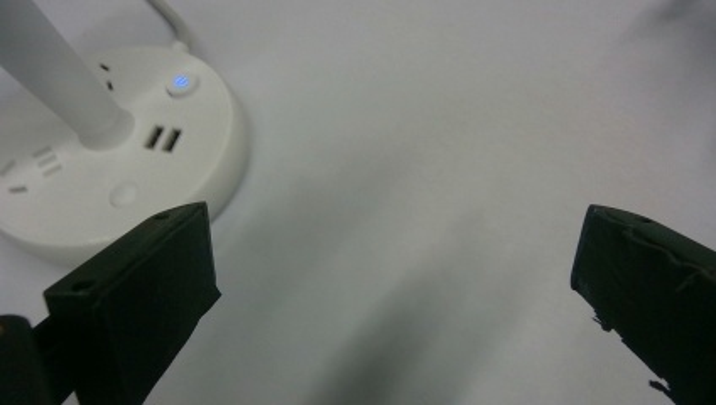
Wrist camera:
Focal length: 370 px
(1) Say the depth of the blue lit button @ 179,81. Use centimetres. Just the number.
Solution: 18.3
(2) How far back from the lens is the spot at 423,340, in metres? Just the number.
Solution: 0.159
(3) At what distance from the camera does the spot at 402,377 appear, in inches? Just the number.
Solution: 6.0
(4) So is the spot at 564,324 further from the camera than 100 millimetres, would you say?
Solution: yes
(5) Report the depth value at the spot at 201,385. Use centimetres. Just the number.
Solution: 14.9
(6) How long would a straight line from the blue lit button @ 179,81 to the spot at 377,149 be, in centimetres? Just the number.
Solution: 10.7
